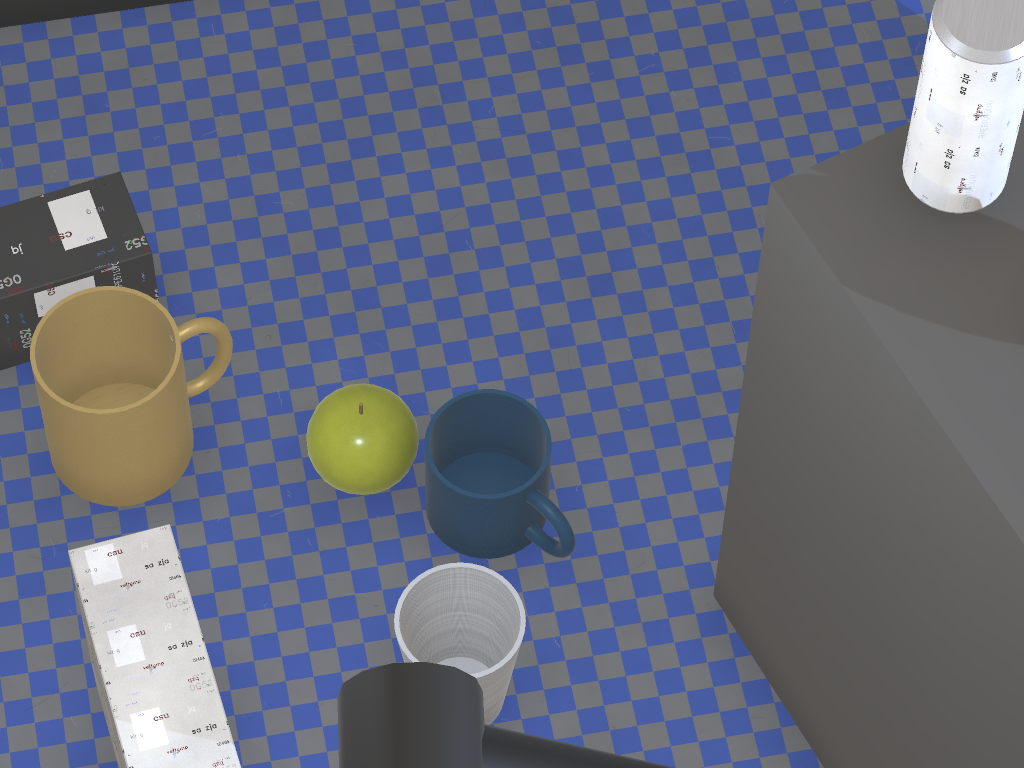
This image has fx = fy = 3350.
Question: Tell me the distance from the viewpoint to the cup at column 464, row 626. (in m)
Answer: Around 2.03 meters

Question: Which is closer to where the photo was taken from, the mug at column 116, row 370 or the can at column 967, row 104?
Answer: The can

Question: For this image, determine the depth of the surface at column 514, row 239. (in m)
Answer: Around 2.22 meters

Question: Which is at less depth: the surface at column 963, row 539 or the surface at column 80, row 37?
Answer: The surface at column 963, row 539

